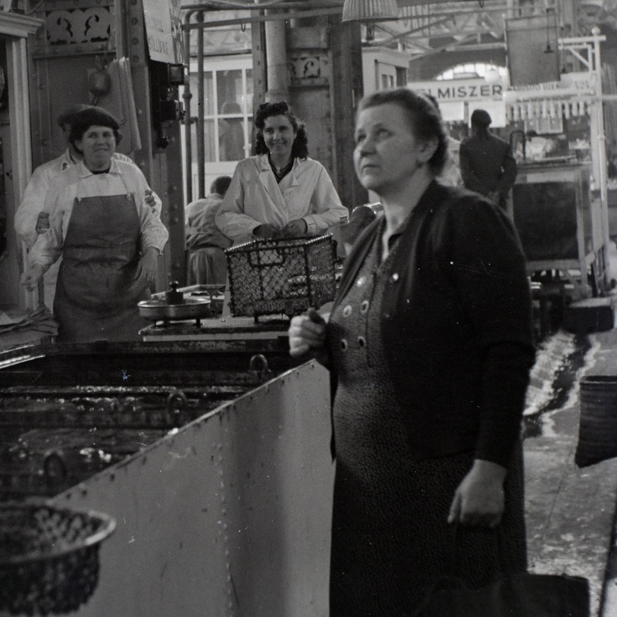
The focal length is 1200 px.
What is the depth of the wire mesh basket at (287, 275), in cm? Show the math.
Endpoints: (227, 275), (336, 275)
Physical size ≈ 38.3 cm
Size in the image = 336 − 227 = 109 px
Distance = focal length × physical size / size in the image = 1200 × 38.3 / 109 = 421.7 cm
